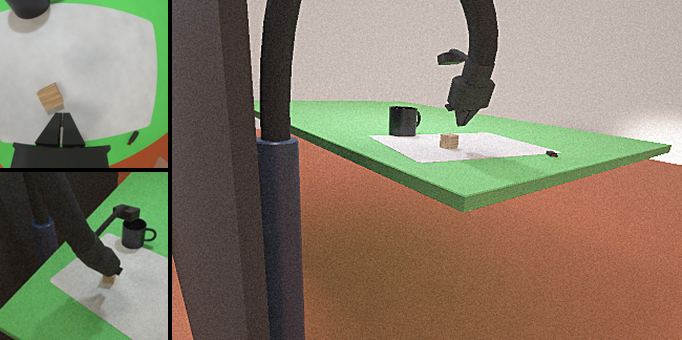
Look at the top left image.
The block at <50, 96> sits 0.036 meters from the gripper's fingertips.
Distance from the fingertips to the mug at <29, 0>: 0.178 meters.
In this image, the plug at <133, 138> sits on the gripper's right.
